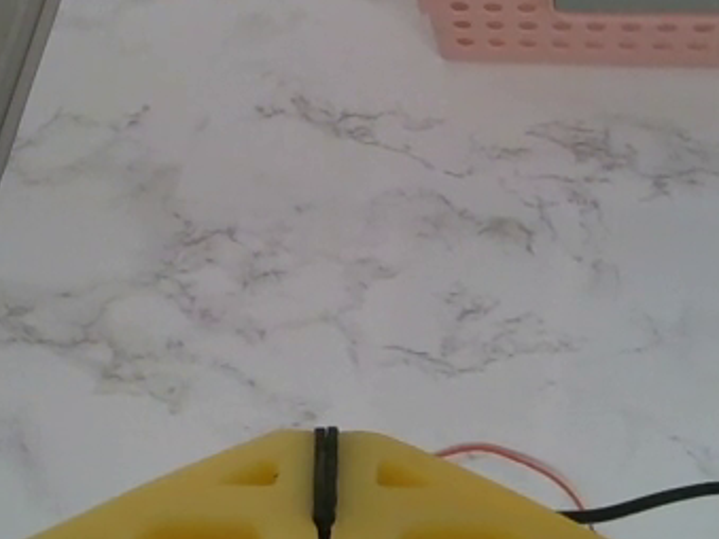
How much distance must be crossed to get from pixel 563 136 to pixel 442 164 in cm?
5.8

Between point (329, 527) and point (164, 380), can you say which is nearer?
point (329, 527)

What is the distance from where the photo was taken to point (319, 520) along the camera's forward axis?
0.08 meters

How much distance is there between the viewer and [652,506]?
0.34 meters

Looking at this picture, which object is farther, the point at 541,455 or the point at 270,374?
the point at 270,374

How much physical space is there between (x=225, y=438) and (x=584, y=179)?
203 mm

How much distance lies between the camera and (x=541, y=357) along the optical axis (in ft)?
1.20

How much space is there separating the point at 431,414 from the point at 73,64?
0.28m

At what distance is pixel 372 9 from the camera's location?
437 millimetres

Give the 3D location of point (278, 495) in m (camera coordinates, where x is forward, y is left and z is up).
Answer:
(0.077, 0.007, -0.021)

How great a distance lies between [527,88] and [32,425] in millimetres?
292

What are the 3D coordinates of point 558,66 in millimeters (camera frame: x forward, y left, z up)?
(405, -97, 99)

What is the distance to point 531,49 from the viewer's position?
391 millimetres

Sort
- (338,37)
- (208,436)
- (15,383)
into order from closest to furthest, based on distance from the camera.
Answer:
(208,436)
(15,383)
(338,37)

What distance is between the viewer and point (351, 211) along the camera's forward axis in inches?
15.85

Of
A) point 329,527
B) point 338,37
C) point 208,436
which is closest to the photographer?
point 329,527

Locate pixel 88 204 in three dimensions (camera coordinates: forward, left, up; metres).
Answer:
(0.433, 0.145, 0.034)

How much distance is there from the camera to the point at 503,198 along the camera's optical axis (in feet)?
1.28

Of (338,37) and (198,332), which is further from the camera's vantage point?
(338,37)

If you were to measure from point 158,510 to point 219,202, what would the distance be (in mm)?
353

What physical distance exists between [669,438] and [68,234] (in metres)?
0.30

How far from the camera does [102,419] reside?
15.51 inches

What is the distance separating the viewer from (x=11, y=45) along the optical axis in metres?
0.52
